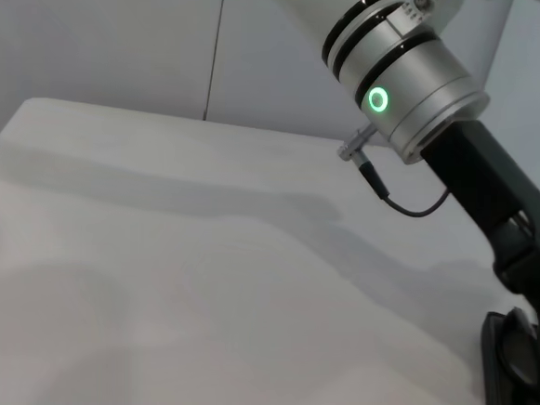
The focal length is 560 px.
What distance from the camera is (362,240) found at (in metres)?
0.517

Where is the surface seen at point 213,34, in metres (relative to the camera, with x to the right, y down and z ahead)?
(-0.069, -0.203, 0.689)

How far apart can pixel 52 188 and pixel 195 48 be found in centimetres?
29.6

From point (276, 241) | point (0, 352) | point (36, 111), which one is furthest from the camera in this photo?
point (36, 111)

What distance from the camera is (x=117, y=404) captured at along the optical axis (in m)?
0.280

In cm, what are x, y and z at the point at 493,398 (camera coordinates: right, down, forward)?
(13.7, 12.0, 34.6)

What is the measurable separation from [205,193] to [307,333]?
0.207 meters

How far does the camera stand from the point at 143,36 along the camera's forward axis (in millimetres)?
676

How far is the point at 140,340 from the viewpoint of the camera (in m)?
0.327

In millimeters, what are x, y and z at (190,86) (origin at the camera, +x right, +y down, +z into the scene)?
(-100, -146, 713)

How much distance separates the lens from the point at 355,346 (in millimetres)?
371

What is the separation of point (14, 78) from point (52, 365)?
483mm

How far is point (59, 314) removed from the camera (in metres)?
0.330

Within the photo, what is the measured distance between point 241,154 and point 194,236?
0.214m

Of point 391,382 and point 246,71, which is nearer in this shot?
point 391,382

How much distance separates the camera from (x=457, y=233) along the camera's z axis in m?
0.583

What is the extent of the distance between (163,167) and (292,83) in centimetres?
24.8

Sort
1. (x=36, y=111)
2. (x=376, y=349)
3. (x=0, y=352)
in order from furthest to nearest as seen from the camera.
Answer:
(x=36, y=111)
(x=376, y=349)
(x=0, y=352)

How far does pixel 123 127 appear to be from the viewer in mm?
640

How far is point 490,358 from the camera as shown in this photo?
1.241 ft

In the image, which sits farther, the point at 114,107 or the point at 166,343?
the point at 114,107

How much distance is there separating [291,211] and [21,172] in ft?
0.786

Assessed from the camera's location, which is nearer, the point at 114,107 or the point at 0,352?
the point at 0,352
